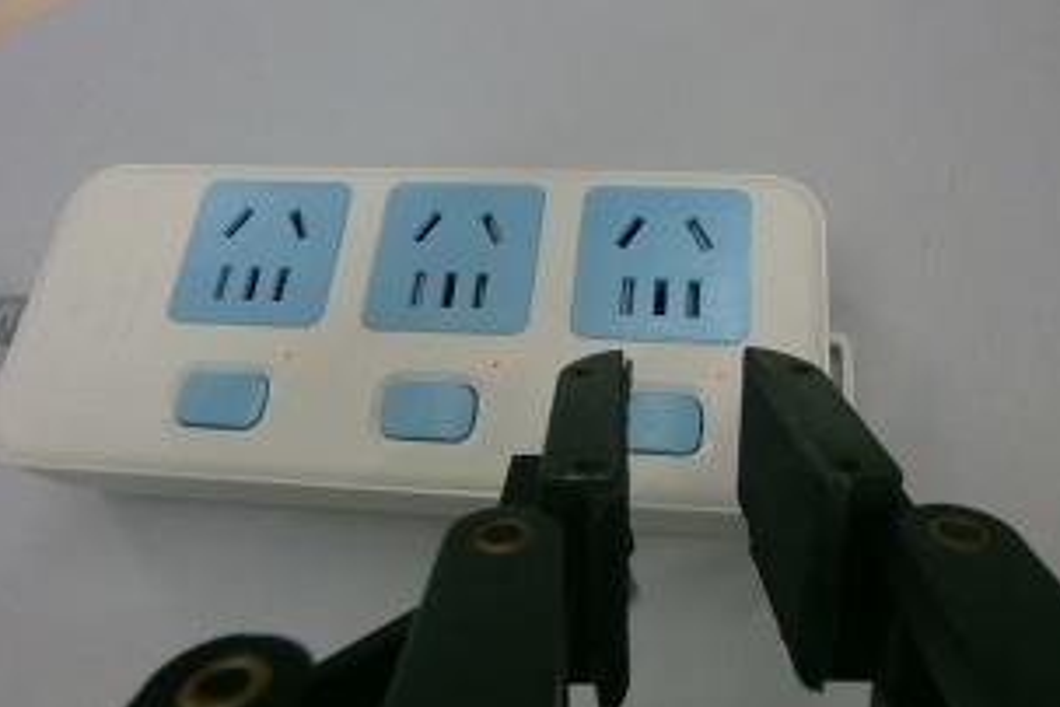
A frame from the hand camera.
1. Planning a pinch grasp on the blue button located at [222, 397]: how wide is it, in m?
Best guess: 0.011 metres.
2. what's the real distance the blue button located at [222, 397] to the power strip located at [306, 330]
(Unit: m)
About 0.020 metres.
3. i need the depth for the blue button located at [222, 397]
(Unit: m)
Maybe 0.148 metres.
